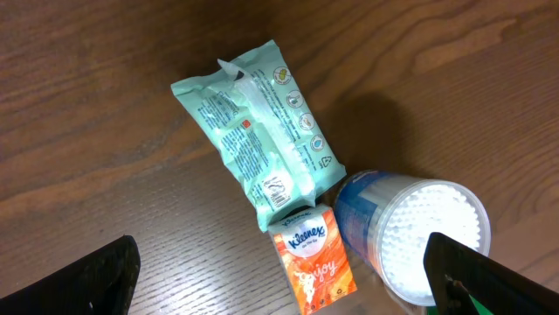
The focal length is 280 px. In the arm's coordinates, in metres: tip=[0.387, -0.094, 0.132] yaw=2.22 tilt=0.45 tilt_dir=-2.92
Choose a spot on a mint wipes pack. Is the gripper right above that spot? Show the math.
Mint wipes pack: at (243, 101)
Going straight down, the gripper lands at: (244, 198)
Error right in the image: about -0.003 m
Error up in the image: about 0.071 m
Image right, in the arm's axes = (cos(yaw), sin(yaw)) = (cos(2.22), sin(2.22)) = (-0.605, 0.797)
Image up, in the arm's axes = (-sin(yaw), cos(yaw)) = (-0.797, -0.605)
Move = error right * image right + error up * image up = -0.003 * (-0.605, 0.797) + 0.071 * (-0.797, -0.605) = (-0.055, -0.045) m
Goal = tip + move = (0.387, -0.094) + (-0.055, -0.045) = (0.332, -0.139) m
Length of the move = sqrt((-0.055)^2 + (-0.045)^2) = 0.071 m
Lined up (within 0.02 m)? 0.071 >= 0.02, so no
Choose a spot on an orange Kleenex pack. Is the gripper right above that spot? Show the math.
Orange Kleenex pack: at (306, 233)
Going straight down, the gripper lands at: (244, 198)
Error right in the image: about 0.045 m
Error up in the image: about -0.025 m
Image right, in the arm's axes = (cos(yaw), sin(yaw)) = (cos(2.22), sin(2.22)) = (-0.605, 0.797)
Image up, in the arm's axes = (-sin(yaw), cos(yaw)) = (-0.797, -0.605)
Move = error right * image right + error up * image up = 0.045 * (-0.605, 0.797) + (-0.025) * (-0.797, -0.605) = (-0.007, 0.051) m
Goal = tip + move = (0.387, -0.094) + (-0.007, 0.051) = (0.380, -0.043) m
Length of the move = sqrt((-0.007)^2 + 0.051^2) = 0.051 m
Lined up (within 0.02 m)? 0.051 >= 0.02, so no
